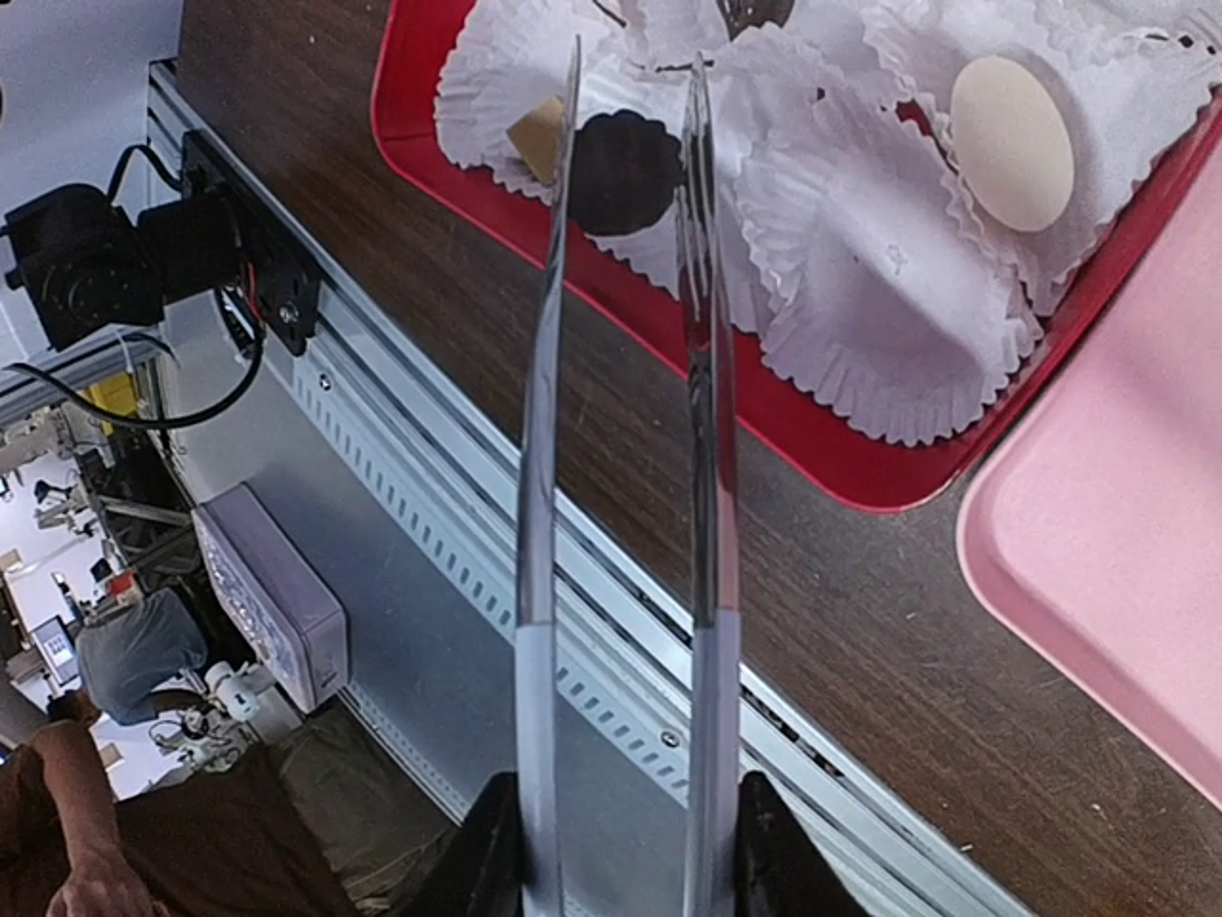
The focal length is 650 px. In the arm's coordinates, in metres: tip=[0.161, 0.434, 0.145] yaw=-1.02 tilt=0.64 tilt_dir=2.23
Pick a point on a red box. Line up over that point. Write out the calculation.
Red box: pixel (863, 472)
Where the gripper would land: (884, 471)
Gap right in the picture ≈ 0.004 m
Gap up in the picture ≈ 0.022 m
Picture right, in the arm's axes = (cos(yaw), sin(yaw)) = (cos(-1.02), sin(-1.02)) = (0.523, -0.852)
Picture up, in the arm's axes = (-sin(yaw), cos(yaw)) = (0.852, 0.523)
Move = gap right * picture right + gap up * picture up = 0.004 * (0.523, -0.852) + 0.022 * (0.852, 0.523) = (0.021, 0.008) m
Target = tip + move = (0.161, 0.434) + (0.021, 0.008) = (0.182, 0.442) m
Length of the move = sqrt(0.021^2 + 0.008^2) = 0.022 m
Lined up to begin with (within 0.02 m)? 0.022 >= 0.02, so no
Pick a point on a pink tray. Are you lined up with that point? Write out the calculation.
Pink tray: pixel (1093, 514)
Where the gripper would land: (884, 471)
Gap right in the picture ≈ 0.065 m
Gap up in the picture ≈ 0.006 m (measured parallel to the ground, though from here the point appears below the landing spot)
Picture right, in the arm's axes = (cos(yaw), sin(yaw)) = (cos(-1.02), sin(-1.02)) = (0.523, -0.852)
Picture up, in the arm's axes = (-sin(yaw), cos(yaw)) = (0.852, 0.523)
Move = gap right * picture right + gap up * picture up = 0.065 * (0.523, -0.852) + 0.006 * (0.852, 0.523) = (0.039, -0.052) m
Target = tip + move = (0.161, 0.434) + (0.039, -0.052) = (0.200, 0.382) m
Length of the move = sqrt(0.039^2 + (-0.052)^2) = 0.065 m
Lined up (within 0.02 m)? 0.065 >= 0.02, so no
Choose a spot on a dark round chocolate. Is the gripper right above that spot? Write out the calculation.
Dark round chocolate: pixel (625, 176)
Where the gripper would land: (884, 471)
Gap right in the picture ≈ -0.063 m
Gap up in the picture ≈ 0.082 m
Picture right, in the arm's axes = (cos(yaw), sin(yaw)) = (cos(-1.02), sin(-1.02)) = (0.523, -0.852)
Picture up, in the arm's axes = (-sin(yaw), cos(yaw)) = (0.852, 0.523)
Move = gap right * picture right + gap up * picture up = -0.063 * (0.523, -0.852) + 0.082 * (0.852, 0.523) = (0.037, 0.097) m
Target = tip + move = (0.161, 0.434) + (0.037, 0.097) = (0.198, 0.531) m
Length of the move = sqrt(0.037^2 + 0.097^2) = 0.104 m
Lined up (within 0.02 m)? 0.104 >= 0.02, so no
